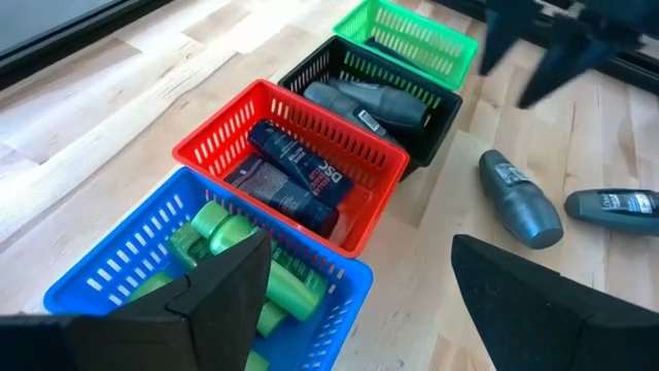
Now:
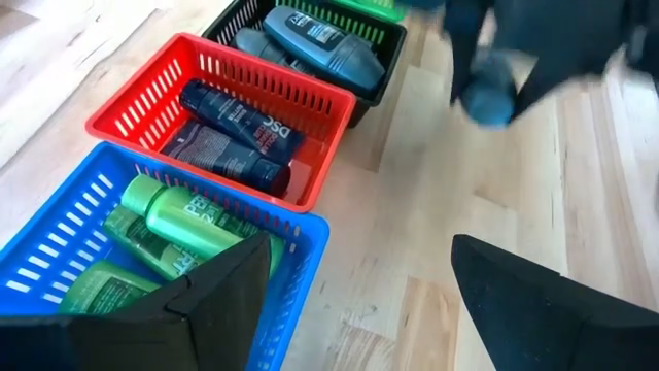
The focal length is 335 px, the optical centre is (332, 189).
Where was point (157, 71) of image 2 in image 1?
[235, 110]
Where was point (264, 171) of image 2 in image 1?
[316, 212]
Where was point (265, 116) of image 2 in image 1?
[321, 161]
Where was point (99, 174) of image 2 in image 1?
[174, 195]
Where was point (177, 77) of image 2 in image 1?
[250, 116]
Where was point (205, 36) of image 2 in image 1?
[280, 84]
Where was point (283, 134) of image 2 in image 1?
[335, 179]
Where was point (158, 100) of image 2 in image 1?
[231, 134]
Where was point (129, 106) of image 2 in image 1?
[207, 137]
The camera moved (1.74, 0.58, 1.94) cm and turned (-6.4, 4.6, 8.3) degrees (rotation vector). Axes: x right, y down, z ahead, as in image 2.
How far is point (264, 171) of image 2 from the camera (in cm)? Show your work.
Match in image 1: (316, 212)
Lens distortion: small
Corrected for the turn = (316, 212) rotated by (6.4, -4.6, -8.3) degrees = (290, 179)
Shift in x = 290 - 264 = 26 px
Pixels from centre = 290 - 332 = -42 px
Depth = (focal length * move right - pixels from centre * move ahead) / shift = (335 * 1.74 - (-42) * 1.94) / 26 = (582.9 - (-81.48)) / 26 = 664.38 / 26 = 25.6 cm
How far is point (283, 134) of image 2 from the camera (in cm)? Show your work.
Match in image 1: (335, 179)
Lens distortion: small
Corrected for the turn = (335, 179) rotated by (6.4, -4.6, -8.3) degrees = (304, 143)
Shift in x = 304 - 283 = 21 px
Pixels from centre = 304 - 332 = -28 px
Depth = (focal length * move right - pixels from centre * move ahead) / shift = (335 * 1.74 - (-28) * 1.94) / 21 = (582.9 - (-54.32)) / 21 = 637.22 / 21 = 30.3 cm
